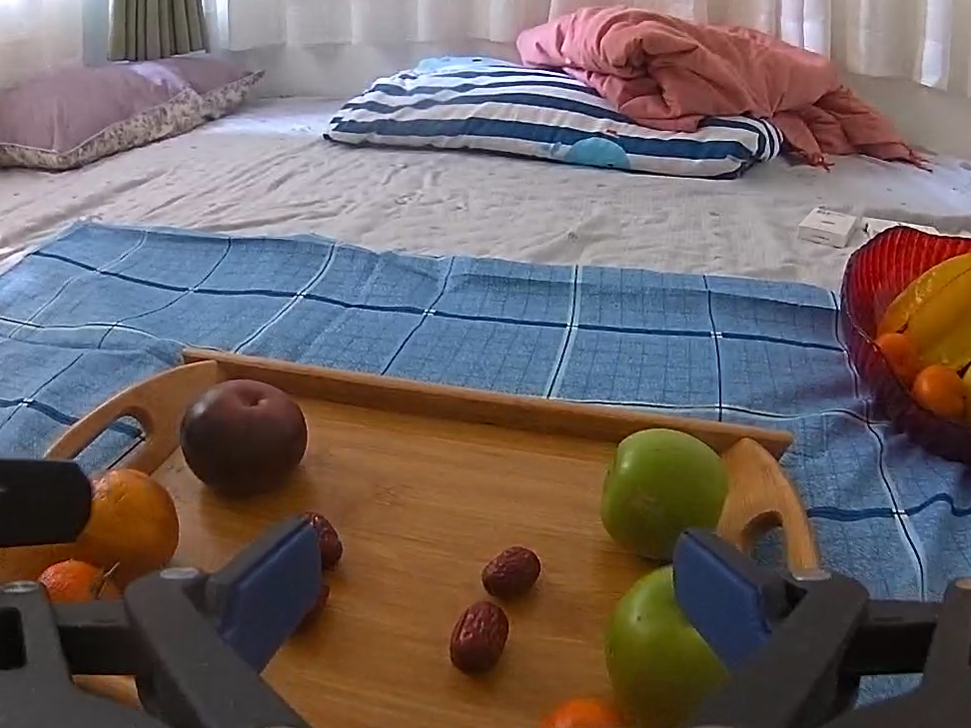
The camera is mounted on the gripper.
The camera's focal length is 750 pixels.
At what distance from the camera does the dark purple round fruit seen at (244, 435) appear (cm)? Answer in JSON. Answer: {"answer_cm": 35.3}
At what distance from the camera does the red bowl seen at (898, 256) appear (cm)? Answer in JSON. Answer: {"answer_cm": 51.4}
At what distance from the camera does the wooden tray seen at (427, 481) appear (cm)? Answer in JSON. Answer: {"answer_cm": 38.4}
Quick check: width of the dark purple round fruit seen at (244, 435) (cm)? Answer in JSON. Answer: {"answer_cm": 6.1}
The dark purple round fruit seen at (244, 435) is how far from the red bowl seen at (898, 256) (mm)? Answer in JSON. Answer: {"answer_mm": 476}
